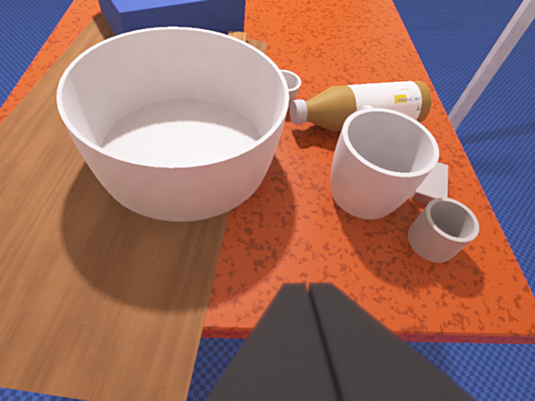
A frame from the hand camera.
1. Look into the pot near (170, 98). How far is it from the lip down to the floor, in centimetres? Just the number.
9.1
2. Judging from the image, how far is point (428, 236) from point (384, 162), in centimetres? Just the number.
11.0
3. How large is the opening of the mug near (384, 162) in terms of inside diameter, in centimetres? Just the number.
8.8
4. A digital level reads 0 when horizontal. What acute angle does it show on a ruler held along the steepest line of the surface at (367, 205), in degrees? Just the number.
82
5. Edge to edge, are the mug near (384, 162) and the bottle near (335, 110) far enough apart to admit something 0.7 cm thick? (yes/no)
yes
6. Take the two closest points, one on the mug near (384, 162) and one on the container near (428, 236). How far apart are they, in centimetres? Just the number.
1.8
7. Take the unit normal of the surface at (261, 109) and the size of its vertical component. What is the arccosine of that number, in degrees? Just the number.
82
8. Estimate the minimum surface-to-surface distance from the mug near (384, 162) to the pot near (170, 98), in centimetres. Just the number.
5.9
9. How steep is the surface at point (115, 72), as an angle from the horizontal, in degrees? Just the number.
85
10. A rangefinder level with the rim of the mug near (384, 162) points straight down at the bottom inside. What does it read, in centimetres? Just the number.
8.0
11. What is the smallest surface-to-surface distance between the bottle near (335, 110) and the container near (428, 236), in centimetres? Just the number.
14.0
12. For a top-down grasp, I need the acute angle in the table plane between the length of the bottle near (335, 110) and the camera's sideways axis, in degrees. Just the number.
14
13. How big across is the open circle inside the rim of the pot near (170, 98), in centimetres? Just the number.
21.4
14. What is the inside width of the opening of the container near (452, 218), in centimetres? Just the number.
4.5
